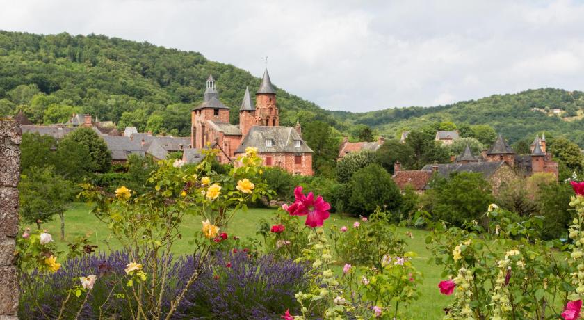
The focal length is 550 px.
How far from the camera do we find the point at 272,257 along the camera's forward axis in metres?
7.73

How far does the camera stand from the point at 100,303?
6.57 meters

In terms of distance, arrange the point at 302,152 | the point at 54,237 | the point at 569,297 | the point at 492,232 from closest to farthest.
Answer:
the point at 569,297 < the point at 492,232 < the point at 54,237 < the point at 302,152

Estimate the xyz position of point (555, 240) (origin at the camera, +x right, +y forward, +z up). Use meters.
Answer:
(2.30, 4.82, -0.70)

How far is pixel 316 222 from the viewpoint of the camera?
358 centimetres

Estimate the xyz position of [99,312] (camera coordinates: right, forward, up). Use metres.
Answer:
(-2.14, 6.16, -1.70)

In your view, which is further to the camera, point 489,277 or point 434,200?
point 434,200

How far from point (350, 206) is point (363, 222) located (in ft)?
121

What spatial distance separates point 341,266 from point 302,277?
9.90 metres

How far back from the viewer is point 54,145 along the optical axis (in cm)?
5559

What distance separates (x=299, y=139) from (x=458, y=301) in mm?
65631

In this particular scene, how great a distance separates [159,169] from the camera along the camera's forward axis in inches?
258

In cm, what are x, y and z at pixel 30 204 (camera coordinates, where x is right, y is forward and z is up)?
(-1177, 2488, -198)

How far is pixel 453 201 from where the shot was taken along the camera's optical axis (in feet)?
137

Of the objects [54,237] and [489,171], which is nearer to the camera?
[54,237]

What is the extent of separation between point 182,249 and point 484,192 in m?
27.1

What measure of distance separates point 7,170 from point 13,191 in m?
0.17

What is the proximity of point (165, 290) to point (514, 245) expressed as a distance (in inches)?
158

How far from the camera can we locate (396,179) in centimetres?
6106

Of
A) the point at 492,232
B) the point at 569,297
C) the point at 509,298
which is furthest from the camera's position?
the point at 492,232

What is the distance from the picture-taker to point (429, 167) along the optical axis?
66.6 metres

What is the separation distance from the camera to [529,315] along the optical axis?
193 inches

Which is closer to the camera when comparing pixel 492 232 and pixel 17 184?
pixel 17 184
